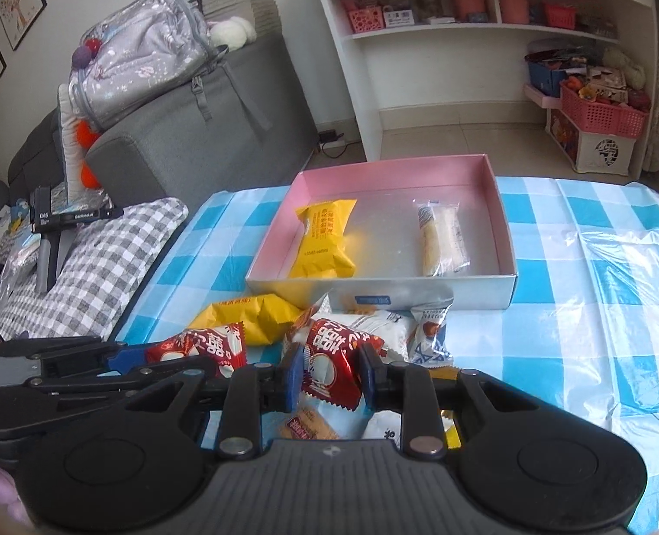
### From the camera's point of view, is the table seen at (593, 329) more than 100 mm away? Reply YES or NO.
YES

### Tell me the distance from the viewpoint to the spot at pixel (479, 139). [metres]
1.043 m

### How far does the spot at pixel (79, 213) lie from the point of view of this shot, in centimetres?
40.5 cm

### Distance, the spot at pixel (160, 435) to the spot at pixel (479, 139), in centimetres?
126.5 cm

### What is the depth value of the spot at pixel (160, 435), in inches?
2.1 in

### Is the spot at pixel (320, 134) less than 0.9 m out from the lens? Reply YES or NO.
NO

